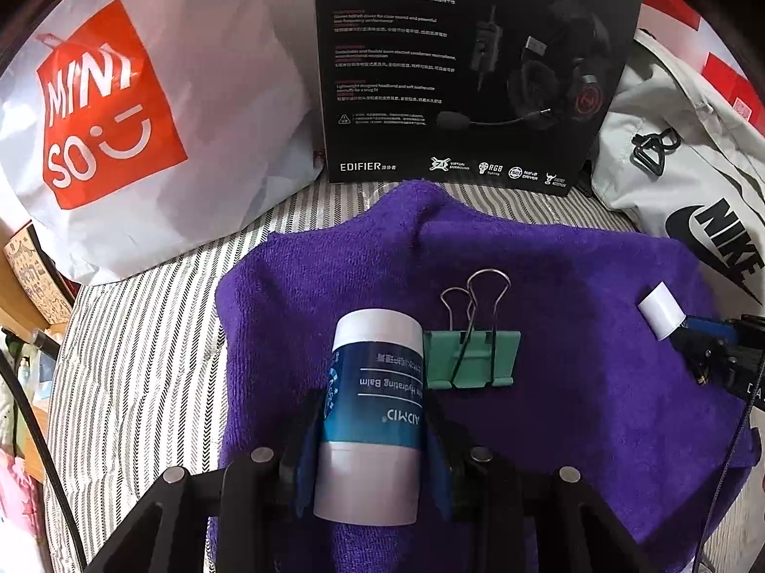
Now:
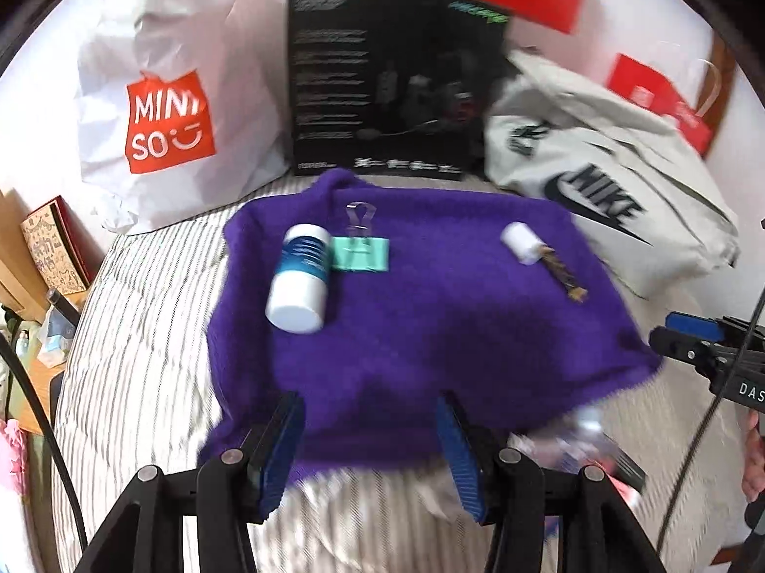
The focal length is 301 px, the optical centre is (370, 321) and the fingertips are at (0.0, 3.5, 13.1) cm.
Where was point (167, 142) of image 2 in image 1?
[91, 151]
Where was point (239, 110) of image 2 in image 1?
[222, 69]
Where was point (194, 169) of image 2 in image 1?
[153, 189]
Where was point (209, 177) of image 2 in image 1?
[181, 198]
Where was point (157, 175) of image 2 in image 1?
[96, 209]
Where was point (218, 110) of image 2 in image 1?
[174, 70]
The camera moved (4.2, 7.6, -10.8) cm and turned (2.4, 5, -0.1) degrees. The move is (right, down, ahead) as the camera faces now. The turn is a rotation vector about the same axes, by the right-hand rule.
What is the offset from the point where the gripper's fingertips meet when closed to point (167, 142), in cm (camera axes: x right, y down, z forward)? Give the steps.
Same point in image 1: (91, 151)
Lens distortion: too large to triangulate
Estimated depth ≈ 16.8 cm
Right of the camera ≈ -16.3 cm
Down from the camera ≈ -14.5 cm
From the fingertips = (right, down, depth) - fingertips = (-16.3, -14.5, 16.8) - (0.0, 3.5, 13.1) = (-16.3, -18.0, 3.7) cm
Between the fingers? no
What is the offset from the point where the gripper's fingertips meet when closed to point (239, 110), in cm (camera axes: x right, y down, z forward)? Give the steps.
Same point in image 1: (222, 69)
Lens distortion: too large to triangulate
Estimated depth ≈ 19.1 cm
Right of the camera ≈ -11.2 cm
Down from the camera ≈ -17.9 cm
From the fingertips = (right, down, depth) - fingertips = (-11.2, -17.9, 19.1) - (0.0, 3.5, 13.1) = (-11.2, -21.4, 6.0) cm
Between the fingers? no
